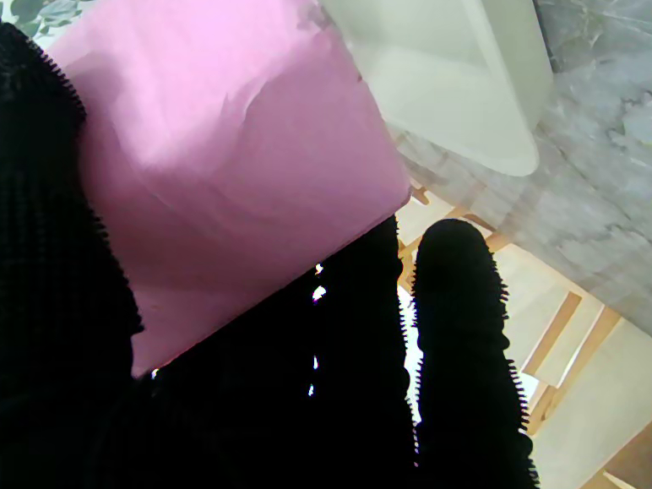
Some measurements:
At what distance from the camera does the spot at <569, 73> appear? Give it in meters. 0.235 meters.
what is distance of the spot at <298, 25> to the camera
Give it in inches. 3.1 inches.
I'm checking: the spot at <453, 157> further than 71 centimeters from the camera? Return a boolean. False
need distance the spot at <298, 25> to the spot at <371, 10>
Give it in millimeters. 270 millimeters.
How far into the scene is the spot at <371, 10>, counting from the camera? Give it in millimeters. 318 millimeters.
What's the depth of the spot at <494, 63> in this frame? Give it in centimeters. 18.5 centimeters.
